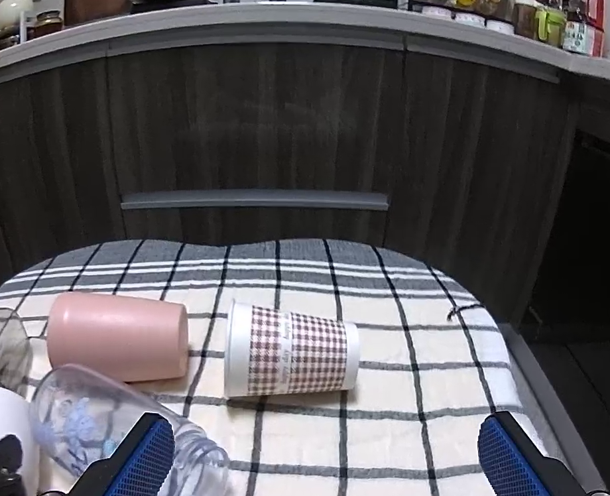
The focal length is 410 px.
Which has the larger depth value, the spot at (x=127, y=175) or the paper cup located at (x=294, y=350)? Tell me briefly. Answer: The spot at (x=127, y=175) is the more distant one.
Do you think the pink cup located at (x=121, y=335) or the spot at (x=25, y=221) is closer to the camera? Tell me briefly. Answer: Closer: the pink cup located at (x=121, y=335)
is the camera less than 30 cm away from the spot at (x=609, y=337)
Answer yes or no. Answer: no
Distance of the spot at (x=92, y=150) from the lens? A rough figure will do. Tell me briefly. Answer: Close to 81 cm.
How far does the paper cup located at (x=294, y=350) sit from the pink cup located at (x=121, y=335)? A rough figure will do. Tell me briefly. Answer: Close to 13 cm.
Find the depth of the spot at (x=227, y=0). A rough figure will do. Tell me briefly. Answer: 78 cm or so.
